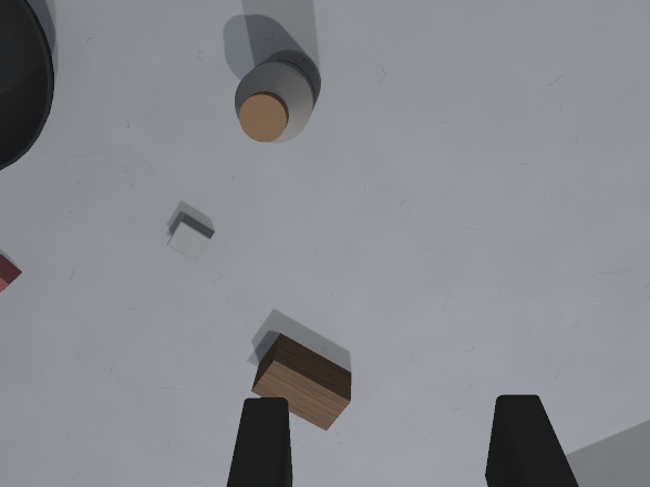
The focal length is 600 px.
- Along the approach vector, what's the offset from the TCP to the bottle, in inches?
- Still 11.5 inches.
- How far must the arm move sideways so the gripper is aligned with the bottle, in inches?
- Roughly 1.9 inches to the left.
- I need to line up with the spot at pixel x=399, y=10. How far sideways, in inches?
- 1.5 inches to the right to line up with the spot at pixel x=399, y=10.
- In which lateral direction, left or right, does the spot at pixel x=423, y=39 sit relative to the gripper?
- Right, I think.
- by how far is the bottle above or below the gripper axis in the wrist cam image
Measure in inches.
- It's 0.2 inches up.
